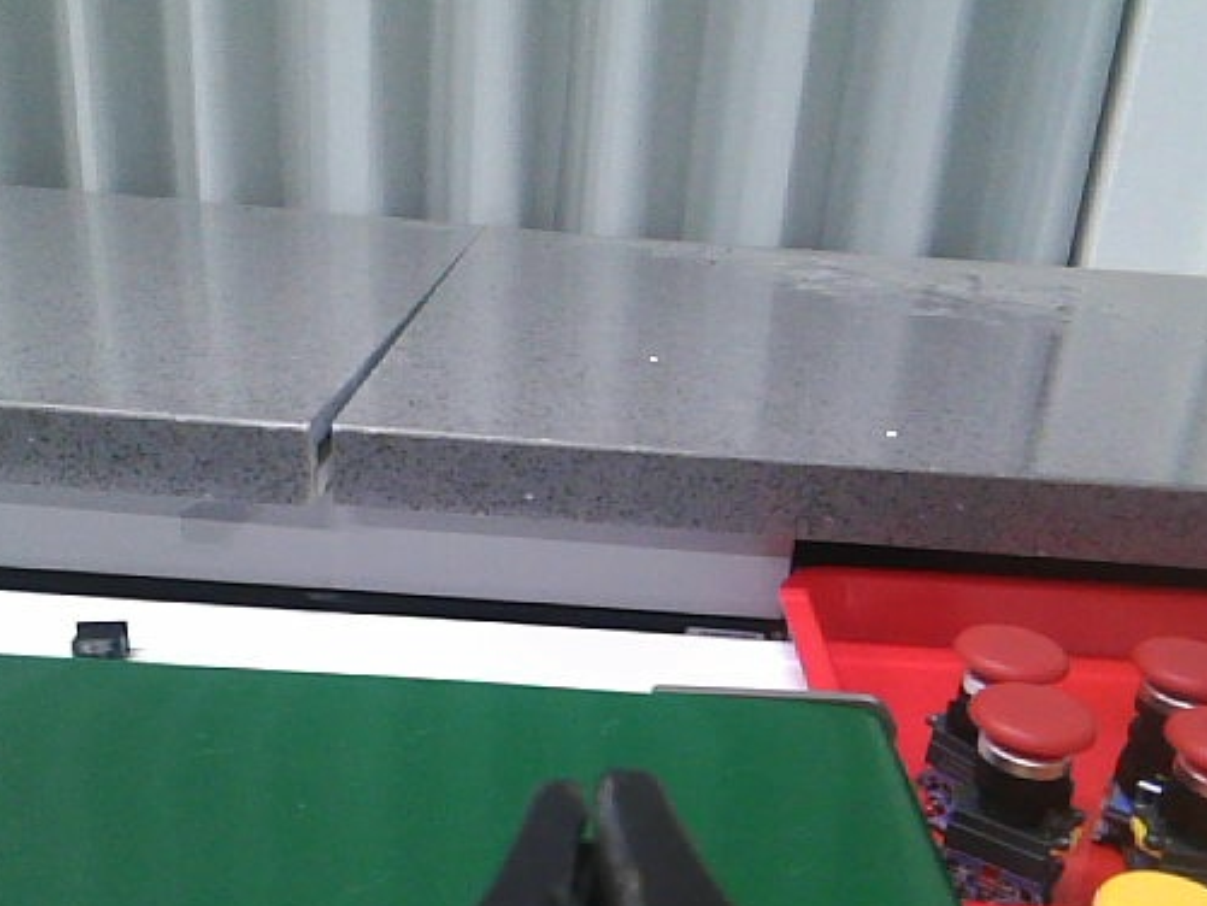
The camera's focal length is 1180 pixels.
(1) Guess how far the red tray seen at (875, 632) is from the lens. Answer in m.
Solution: 0.571
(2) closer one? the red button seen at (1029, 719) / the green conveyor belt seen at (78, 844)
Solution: green conveyor belt
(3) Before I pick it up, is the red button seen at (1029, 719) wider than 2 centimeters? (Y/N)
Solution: Y.
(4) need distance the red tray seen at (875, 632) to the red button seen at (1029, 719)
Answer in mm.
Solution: 203
